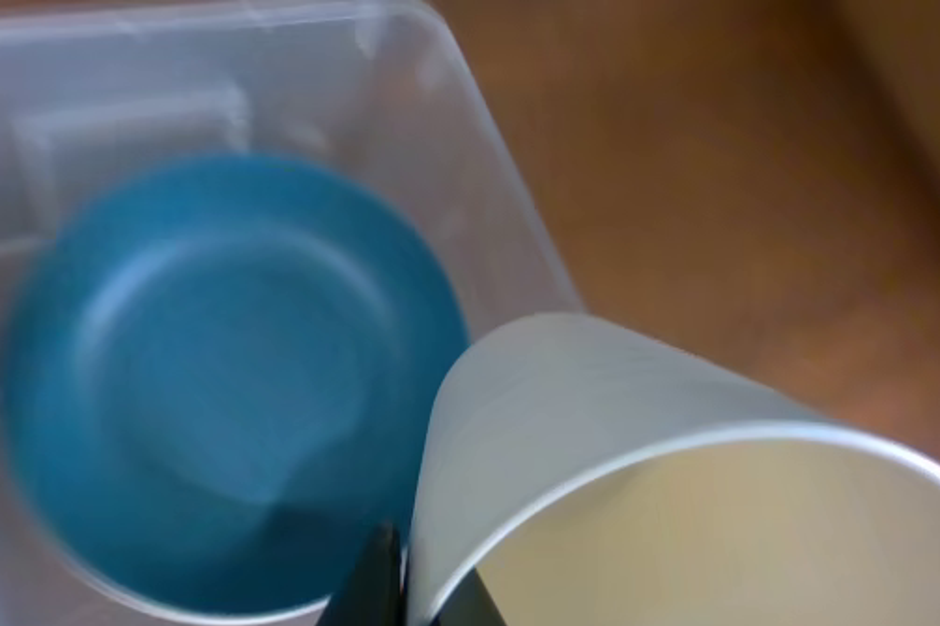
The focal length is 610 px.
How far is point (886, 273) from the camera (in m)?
0.570
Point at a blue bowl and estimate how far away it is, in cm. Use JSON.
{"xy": [234, 344], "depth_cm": 31.0}
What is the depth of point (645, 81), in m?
0.529
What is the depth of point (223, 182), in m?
0.282
